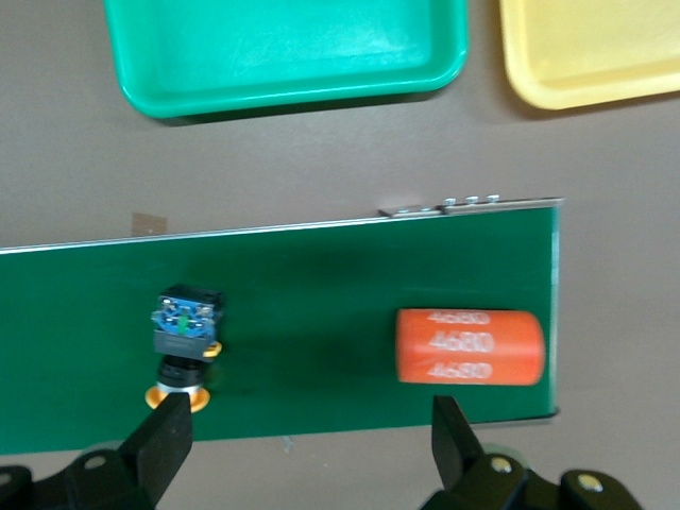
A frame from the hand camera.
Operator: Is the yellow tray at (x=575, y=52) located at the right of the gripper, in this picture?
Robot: Yes
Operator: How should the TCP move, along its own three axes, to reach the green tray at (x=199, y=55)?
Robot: Left: 9.8 cm, then up: 19.6 cm, then forward: 17.5 cm
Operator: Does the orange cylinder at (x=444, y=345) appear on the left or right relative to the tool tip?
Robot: Right
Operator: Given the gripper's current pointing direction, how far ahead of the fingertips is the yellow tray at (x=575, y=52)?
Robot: 16.7 cm
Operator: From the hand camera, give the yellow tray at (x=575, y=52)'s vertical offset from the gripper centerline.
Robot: Up: 19.7 cm
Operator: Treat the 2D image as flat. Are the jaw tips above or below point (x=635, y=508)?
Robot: Above
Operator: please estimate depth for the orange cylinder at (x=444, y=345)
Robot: 26.0 cm
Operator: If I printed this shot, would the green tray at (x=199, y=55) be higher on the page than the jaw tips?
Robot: Yes
